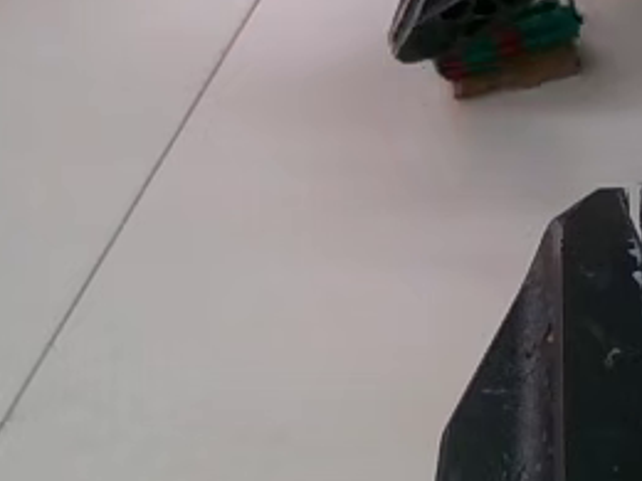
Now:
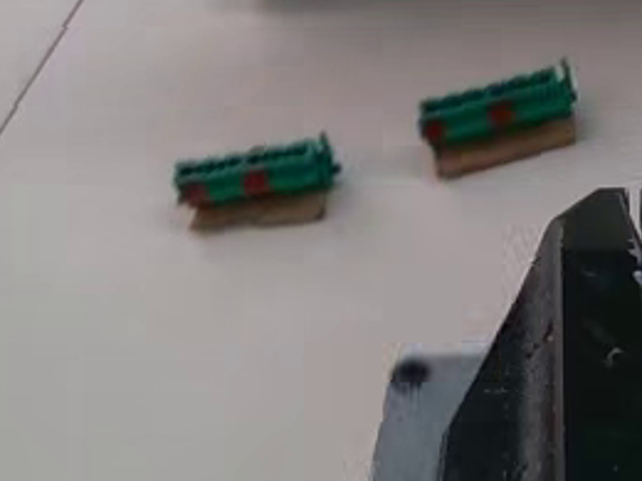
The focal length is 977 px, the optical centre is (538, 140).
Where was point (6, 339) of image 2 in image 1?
[273, 177]
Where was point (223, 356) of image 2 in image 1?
[471, 209]
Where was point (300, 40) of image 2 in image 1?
out of view
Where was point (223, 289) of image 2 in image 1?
[471, 149]
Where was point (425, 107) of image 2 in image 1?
out of view
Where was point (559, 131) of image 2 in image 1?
out of view
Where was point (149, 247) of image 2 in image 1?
[401, 106]
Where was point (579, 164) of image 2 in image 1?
out of view
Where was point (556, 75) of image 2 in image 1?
out of view
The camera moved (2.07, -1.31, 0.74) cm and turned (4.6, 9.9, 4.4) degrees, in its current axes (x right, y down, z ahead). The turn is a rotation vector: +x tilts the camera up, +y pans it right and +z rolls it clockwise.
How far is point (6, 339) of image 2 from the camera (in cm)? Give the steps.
Same point in image 1: (273, 177)
Lens distortion: too large to triangulate
Depth ≈ 27.4 cm
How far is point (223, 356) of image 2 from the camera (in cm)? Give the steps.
Same point in image 1: (471, 209)
Lens distortion: small
With the camera's turn undone = (471, 209) rotated by (-4.6, -9.9, -4.4) degrees = (305, 303)
Shift in x = 305 - 223 = 82 px
Pixels from centre = 305 - 538 = -233 px
Depth = (focal length * move right - pixels from centre * move ahead) / shift = (977 * 2.07 - (-233) * 0.74) / 82 = (2022.39 - (-172.42)) / 82 = 2194.81 / 82 = 26.8 cm
